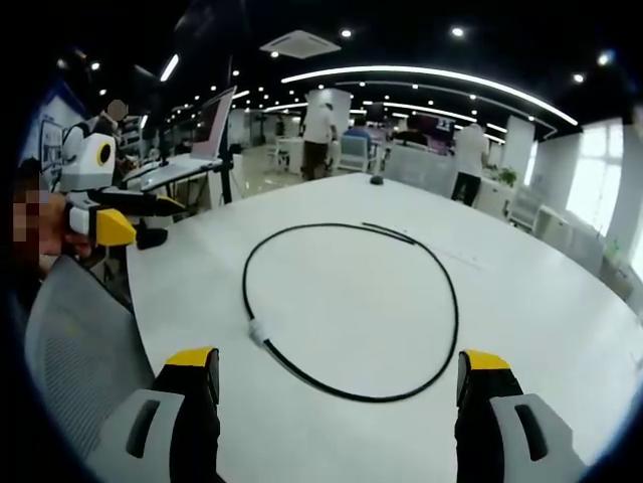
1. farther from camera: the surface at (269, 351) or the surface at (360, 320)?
the surface at (360, 320)
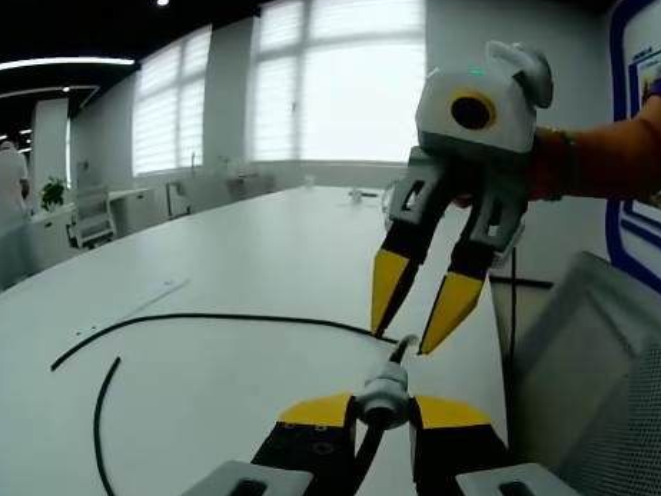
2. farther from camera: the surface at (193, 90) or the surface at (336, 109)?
the surface at (193, 90)
